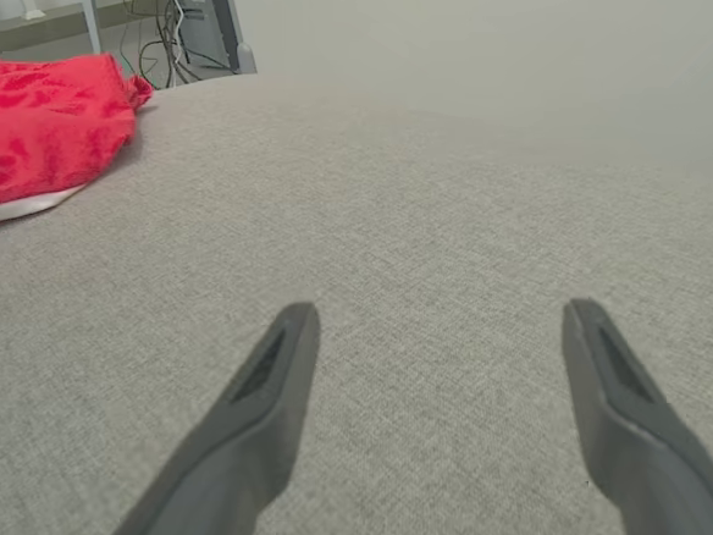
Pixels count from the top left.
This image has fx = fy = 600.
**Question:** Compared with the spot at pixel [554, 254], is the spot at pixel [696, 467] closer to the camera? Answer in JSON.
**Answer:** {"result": true}

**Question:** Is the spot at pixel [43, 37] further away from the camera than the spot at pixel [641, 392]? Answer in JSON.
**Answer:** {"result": true}

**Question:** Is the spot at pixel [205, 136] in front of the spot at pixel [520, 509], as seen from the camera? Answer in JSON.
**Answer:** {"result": false}

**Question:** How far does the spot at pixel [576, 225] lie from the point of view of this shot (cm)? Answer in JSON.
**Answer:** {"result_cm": 24.8}

